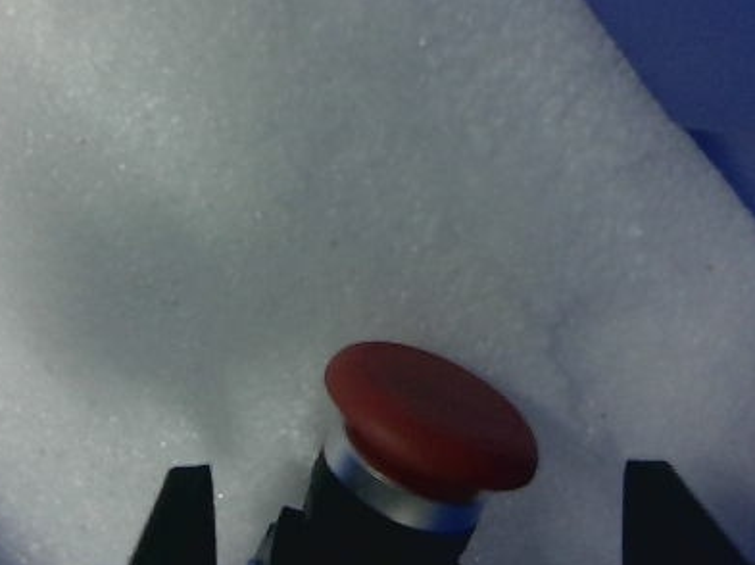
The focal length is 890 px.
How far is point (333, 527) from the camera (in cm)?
15.0
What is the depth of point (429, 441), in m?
0.141
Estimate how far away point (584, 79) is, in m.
0.165
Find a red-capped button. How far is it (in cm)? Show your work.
Location: (431, 425)
Opposite edges: (324, 373), (531, 476)
Size in the image = √((531 − 324)² + (476 − 373)²) = 231 px
Real size ≈ 3.8 cm
Distance from the camera = focal length × real size / size in the image = 890 × 3.8 / 231 = 14.6 cm
